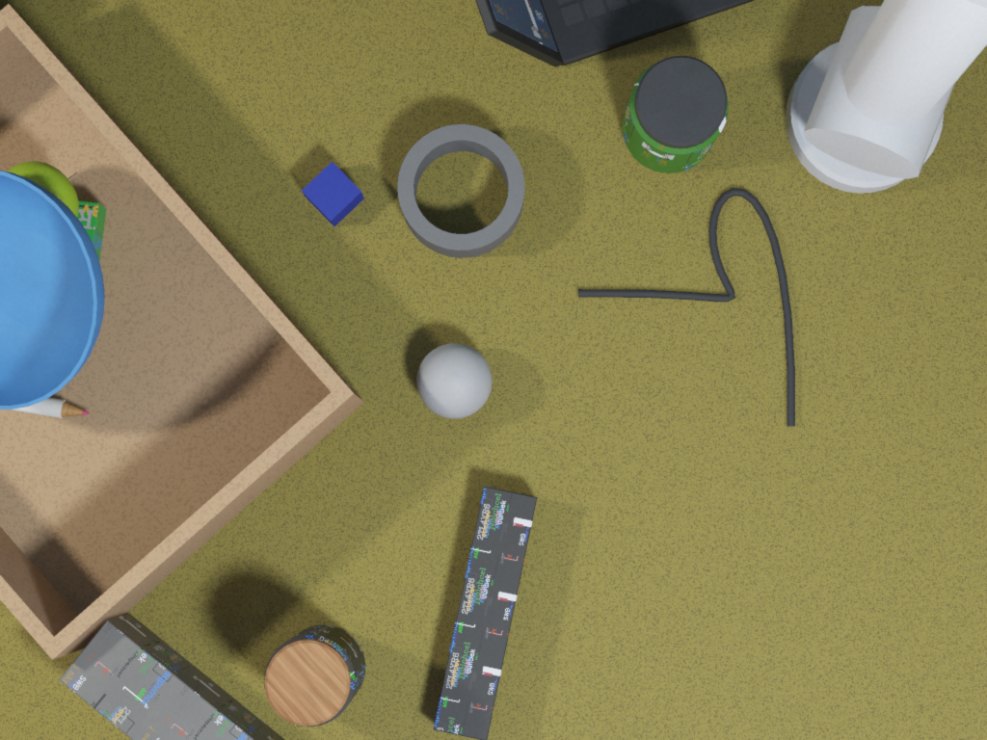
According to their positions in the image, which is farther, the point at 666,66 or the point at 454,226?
the point at 454,226

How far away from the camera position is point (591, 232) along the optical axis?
5.102 ft

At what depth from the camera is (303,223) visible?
155.6 centimetres

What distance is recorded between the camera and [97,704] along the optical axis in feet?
4.716

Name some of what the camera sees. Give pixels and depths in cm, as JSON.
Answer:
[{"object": "jar", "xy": [314, 675], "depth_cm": 138.9}]

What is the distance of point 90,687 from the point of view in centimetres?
143.8

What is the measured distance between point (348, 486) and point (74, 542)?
0.227m

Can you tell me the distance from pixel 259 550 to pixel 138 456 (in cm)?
12.5

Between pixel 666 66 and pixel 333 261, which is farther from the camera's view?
pixel 333 261

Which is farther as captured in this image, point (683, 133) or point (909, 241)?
point (909, 241)

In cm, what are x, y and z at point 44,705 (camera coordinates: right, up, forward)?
(-36.3, -27.2, 152.8)

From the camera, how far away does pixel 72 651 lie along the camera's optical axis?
4.839 feet

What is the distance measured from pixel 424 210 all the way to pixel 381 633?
0.348 meters

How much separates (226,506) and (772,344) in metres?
0.465

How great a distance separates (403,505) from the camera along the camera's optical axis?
153.9 centimetres

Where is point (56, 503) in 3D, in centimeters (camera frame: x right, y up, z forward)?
(-35.5, -10.9, 153.7)

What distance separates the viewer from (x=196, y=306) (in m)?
1.548

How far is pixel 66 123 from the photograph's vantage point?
1.558 meters
